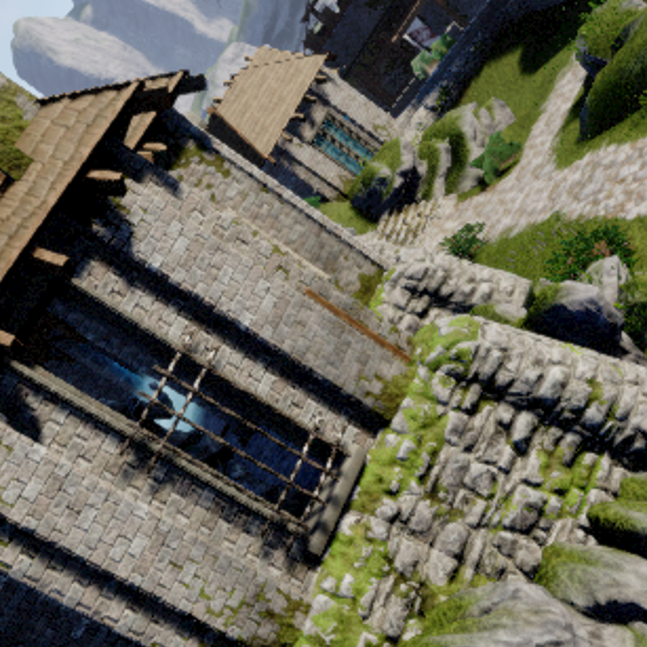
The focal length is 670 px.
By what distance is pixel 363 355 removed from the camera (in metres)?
10.4

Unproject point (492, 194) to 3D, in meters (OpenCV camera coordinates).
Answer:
(5.87, -4.40, 26.29)

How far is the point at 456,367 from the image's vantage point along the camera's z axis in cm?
1054

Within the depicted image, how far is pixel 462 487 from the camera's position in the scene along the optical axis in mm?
10057

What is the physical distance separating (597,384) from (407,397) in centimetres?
289

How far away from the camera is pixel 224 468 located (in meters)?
11.5

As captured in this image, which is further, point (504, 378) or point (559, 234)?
point (559, 234)

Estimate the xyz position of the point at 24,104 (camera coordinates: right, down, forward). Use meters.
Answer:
(-4.25, -3.04, 9.55)

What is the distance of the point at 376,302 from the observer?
14.6 meters

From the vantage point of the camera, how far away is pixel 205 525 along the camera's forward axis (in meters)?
8.74

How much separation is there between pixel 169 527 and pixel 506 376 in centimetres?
554

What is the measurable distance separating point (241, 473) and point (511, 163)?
1937 cm

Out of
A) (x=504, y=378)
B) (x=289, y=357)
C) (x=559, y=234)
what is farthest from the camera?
(x=559, y=234)

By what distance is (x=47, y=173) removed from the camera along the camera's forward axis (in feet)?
29.2

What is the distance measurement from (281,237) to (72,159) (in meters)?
5.70

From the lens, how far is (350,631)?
866cm

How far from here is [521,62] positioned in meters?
35.1

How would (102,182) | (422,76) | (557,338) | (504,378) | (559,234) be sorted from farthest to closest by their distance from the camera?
(422,76) > (559,234) > (557,338) > (504,378) > (102,182)

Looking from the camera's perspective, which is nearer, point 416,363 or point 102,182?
point 102,182

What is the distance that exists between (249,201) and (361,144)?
2278 cm

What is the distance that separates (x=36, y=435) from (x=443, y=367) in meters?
6.00

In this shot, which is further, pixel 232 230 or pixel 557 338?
pixel 557 338

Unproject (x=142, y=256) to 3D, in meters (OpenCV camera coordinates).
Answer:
(-2.53, -0.89, 9.25)
